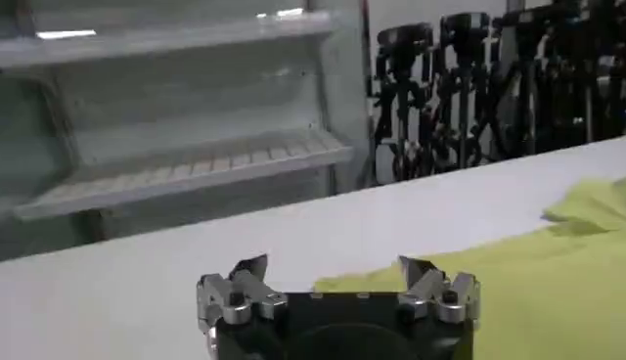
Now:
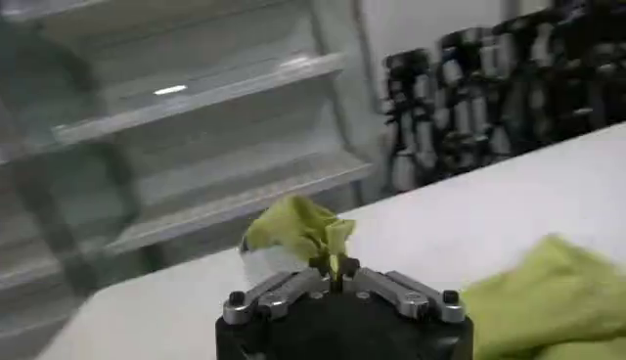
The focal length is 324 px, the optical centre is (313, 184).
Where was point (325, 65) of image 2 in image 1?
[314, 23]
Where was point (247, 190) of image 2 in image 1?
[207, 160]
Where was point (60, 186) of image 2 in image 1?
out of view
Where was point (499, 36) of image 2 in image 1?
[502, 28]
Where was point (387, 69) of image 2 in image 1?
[379, 46]
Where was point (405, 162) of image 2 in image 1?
[389, 151]
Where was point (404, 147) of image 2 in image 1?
[390, 134]
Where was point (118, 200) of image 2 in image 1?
[47, 153]
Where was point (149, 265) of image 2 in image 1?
[81, 234]
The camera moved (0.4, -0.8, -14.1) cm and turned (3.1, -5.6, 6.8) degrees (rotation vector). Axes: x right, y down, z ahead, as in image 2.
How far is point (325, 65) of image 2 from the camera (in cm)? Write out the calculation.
In image 1: (314, 23)
Lens distortion: small
Without the rotation = (314, 23) rotated by (-3.1, 5.6, -6.8) degrees = (328, 43)
Parallax in y = 43 - 65 = -22 px
Pixels from centre = 43 - 184 = -141 px
Depth = (focal length * move down - pixels from centre * move ahead) / parallax = (324 * (-0.8) - (-141) * (-14.1)) / (-22) = (-259.2 - 1988.1) / (-22) = -2247.3 / (-22) = 102.2 cm
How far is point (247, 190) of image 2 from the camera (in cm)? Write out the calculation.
In image 1: (207, 160)
Lens distortion: small
Without the rotation = (207, 160) rotated by (-3.1, 5.6, -6.8) degrees = (240, 188)
Parallax in x = 240 - 247 = -7 px, too small to triangulate
Depth: about 119.1 cm
